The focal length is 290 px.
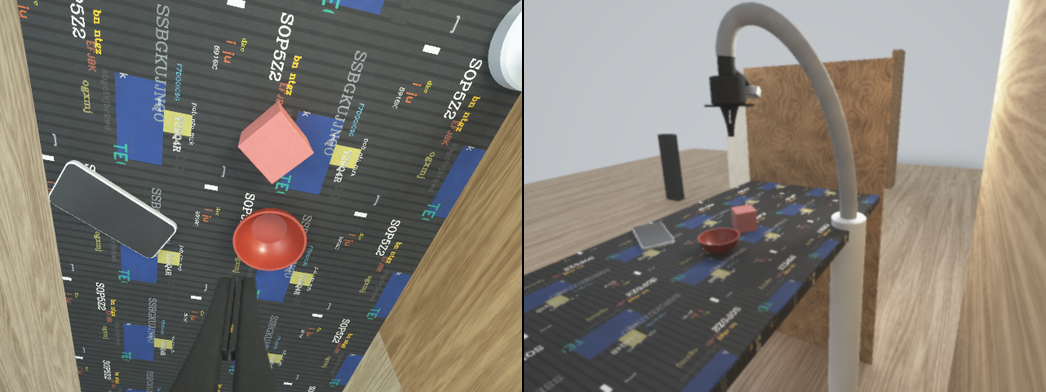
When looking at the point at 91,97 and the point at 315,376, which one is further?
the point at 315,376

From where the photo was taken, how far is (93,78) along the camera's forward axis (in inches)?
11.93

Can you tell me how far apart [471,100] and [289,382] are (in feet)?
1.813

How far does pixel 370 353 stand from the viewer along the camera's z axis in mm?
1642

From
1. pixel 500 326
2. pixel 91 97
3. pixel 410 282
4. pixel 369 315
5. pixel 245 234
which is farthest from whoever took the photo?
pixel 410 282

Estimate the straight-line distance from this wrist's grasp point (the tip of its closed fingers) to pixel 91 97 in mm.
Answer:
294

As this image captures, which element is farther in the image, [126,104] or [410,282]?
[410,282]

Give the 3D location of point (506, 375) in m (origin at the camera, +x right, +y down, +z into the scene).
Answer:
(0.464, 0.338, 0.547)

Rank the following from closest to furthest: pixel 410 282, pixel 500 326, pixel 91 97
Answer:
pixel 91 97 < pixel 500 326 < pixel 410 282

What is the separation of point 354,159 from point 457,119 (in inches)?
4.57

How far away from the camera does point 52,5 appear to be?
0.896 ft

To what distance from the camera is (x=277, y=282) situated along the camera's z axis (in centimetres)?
43.7

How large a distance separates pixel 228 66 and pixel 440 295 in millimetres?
770

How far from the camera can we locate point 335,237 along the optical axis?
1.303 ft

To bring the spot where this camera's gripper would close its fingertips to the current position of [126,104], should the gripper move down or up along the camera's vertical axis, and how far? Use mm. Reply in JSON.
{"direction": "up", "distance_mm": 135}

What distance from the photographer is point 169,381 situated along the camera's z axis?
563 mm

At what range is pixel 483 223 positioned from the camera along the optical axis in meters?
0.657

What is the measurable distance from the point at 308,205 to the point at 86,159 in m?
0.276

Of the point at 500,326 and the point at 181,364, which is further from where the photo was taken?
the point at 500,326

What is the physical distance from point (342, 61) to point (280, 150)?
0.112 metres

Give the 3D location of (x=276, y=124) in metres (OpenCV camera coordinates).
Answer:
(0.014, -0.067, 0.272)

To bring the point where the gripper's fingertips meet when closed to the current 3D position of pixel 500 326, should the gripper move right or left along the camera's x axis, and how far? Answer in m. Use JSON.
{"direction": "right", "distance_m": 0.486}

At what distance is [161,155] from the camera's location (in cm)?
34.3

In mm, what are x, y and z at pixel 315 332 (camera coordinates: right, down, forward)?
(93, 232, 491)

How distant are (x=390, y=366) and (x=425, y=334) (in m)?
1.166

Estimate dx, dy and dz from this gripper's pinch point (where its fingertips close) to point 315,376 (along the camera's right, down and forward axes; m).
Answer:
(0.115, 0.309, 0.432)

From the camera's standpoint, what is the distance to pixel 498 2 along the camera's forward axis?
0.270 m
